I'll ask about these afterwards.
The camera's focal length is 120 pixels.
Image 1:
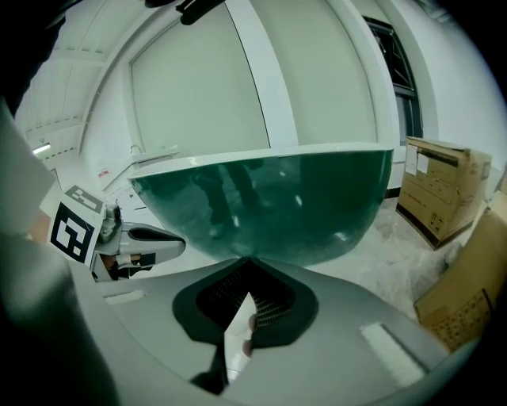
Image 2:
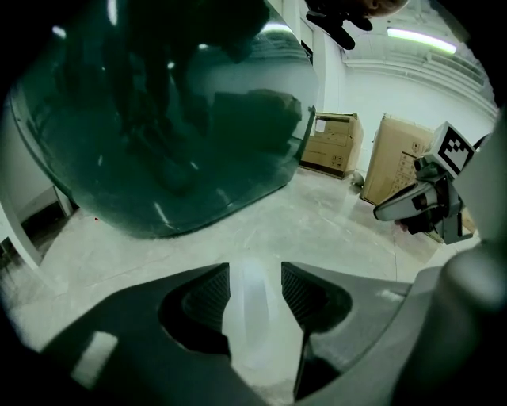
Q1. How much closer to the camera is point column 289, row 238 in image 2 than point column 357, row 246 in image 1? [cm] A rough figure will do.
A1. 23

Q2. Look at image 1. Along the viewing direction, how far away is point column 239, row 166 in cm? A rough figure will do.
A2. 25

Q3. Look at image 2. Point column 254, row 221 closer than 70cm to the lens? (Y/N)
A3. Y

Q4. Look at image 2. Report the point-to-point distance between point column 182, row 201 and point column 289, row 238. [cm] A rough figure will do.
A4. 24

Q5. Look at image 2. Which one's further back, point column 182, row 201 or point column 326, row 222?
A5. point column 326, row 222

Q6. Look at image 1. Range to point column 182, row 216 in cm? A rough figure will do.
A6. 34

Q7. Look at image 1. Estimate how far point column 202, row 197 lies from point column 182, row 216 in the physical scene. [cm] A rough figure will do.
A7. 11

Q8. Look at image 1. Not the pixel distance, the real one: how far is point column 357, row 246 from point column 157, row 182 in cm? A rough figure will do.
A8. 91

